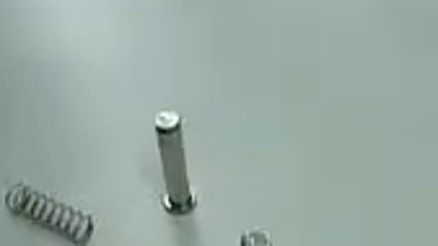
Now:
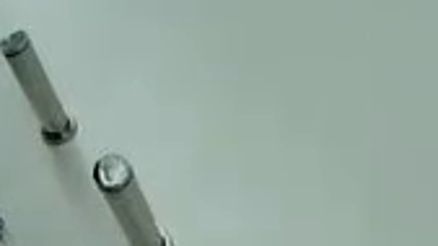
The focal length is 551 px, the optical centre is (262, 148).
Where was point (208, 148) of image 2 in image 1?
[311, 237]
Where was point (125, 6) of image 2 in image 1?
[242, 103]
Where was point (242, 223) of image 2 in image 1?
out of view
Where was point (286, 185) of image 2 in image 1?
out of view
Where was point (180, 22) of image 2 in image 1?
[290, 125]
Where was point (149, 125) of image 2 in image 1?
[260, 210]
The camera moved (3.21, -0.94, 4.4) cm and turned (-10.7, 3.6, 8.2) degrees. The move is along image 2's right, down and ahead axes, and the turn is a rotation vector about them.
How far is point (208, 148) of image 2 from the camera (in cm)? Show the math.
Match in image 1: (311, 237)
Lens distortion: small
Without the rotation = (311, 237) rotated by (10.7, -3.6, -8.2) degrees = (281, 128)
Parallax in x = 281 - 208 = 73 px
Pixels from centre = 281 - 262 = 19 px
Depth = (focal length × move right - pixels from centre × move ahead) / parallax = (551 × 3.21 - 19 × 4.4) / 73 = (1768.71 - 83.6) / 73 = 1685.11 / 73 = 23.1 cm
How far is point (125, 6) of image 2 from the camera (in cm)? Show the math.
Match in image 1: (242, 103)
Lens distortion: too large to triangulate
Estimated depth ≈ 28.7 cm
